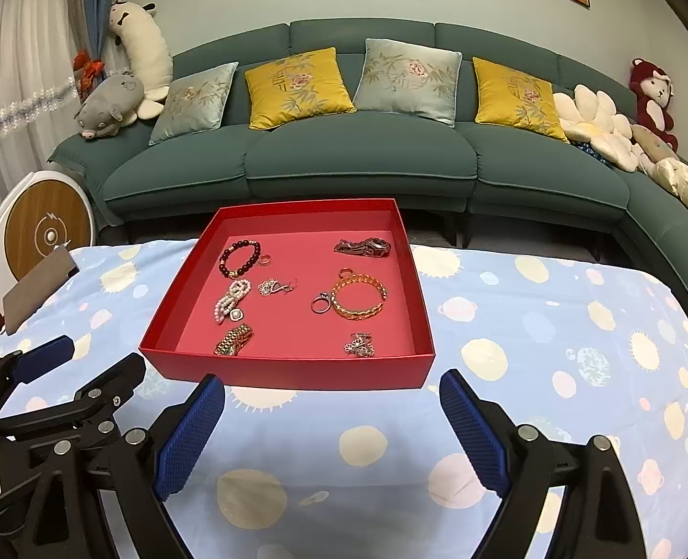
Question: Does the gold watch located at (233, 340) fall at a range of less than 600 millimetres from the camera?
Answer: yep

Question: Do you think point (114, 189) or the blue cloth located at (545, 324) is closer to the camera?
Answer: The blue cloth located at (545, 324) is the nearer one.

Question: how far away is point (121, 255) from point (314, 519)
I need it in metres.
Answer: Close to 0.47 metres.

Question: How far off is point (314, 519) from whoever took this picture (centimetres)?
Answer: About 15 centimetres.

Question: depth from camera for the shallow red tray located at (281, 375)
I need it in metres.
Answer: The depth is 0.21 metres.

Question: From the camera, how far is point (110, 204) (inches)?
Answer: Point (110, 204) sits about 37 inches away.

